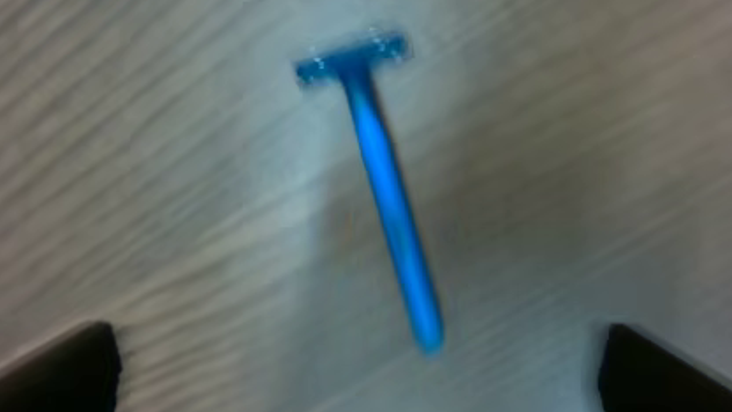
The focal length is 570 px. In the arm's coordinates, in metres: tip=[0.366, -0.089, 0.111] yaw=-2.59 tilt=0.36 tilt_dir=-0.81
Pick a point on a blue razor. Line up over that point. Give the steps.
Blue razor: at (349, 64)
Where the gripper would land: (376, 216)
Gap right in the image ≈ -0.011 m
Gap up in the image ≈ 0.056 m
Image right, in the arm's axes = (cos(yaw), sin(yaw)) = (cos(-2.59), sin(-2.59)) = (-0.852, -0.524)
Image up, in the arm's axes = (-sin(yaw), cos(yaw)) = (0.524, -0.852)
Move = gap right * image right + gap up * image up = -0.011 * (-0.852, -0.524) + 0.056 * (0.524, -0.852) = (0.039, -0.042) m
New position = tip + move = (0.366, -0.089) + (0.039, -0.042) = (0.405, -0.131) m
Distance to move = sqrt(0.039^2 + (-0.042)^2) = 0.057 m
Already lined up (within 0.02 m)? 0.057 >= 0.02, so no
